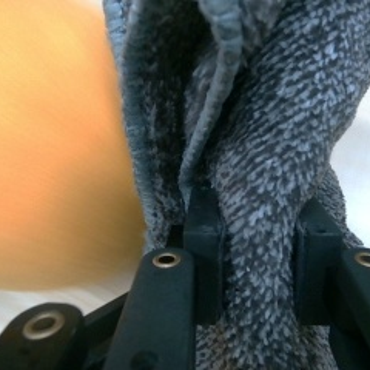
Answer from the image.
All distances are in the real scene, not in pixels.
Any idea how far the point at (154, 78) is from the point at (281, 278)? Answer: ~2.1 inches
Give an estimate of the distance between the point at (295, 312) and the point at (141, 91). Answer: ~2.5 inches
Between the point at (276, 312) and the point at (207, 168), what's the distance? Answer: ~1.5 inches
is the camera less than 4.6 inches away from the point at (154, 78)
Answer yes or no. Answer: yes
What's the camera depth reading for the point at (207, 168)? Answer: ~3.4 inches
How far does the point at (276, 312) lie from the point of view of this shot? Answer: ~2.8 inches
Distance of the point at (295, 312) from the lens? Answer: ~2.9 inches
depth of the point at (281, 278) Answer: ~2.8 inches
